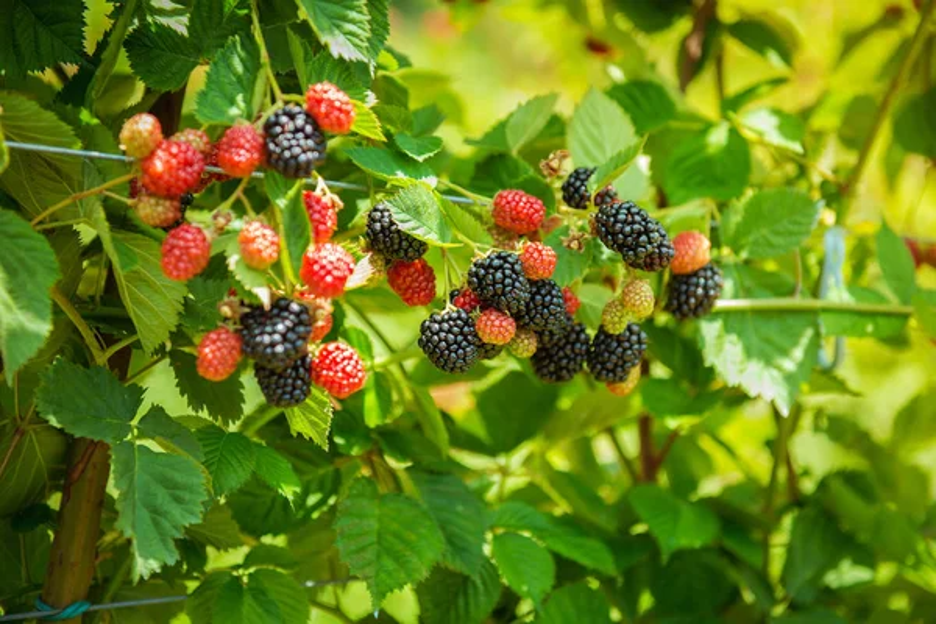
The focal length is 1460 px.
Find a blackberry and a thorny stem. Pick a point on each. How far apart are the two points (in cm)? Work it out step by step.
Blackberry: pixel (634, 236), depth ≈ 49.5 cm
Thorny stem: pixel (80, 197), depth ≈ 46.0 cm
Offset in the image plane ≈ 17.9 cm
Depth offset = 49.5 - 46.0 = 3.5 cm
Total distance = sqrt(offset in the image plane^2 + depth offset^2) = sqrt(17.9^2 + 3.5^2) = 18.2 cm
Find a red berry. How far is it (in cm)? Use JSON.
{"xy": [172, 169], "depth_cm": 43.8}
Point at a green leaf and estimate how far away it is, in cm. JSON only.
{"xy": [155, 501], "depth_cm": 46.5}
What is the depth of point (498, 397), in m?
0.697
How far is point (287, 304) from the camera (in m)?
0.442
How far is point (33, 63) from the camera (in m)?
0.501
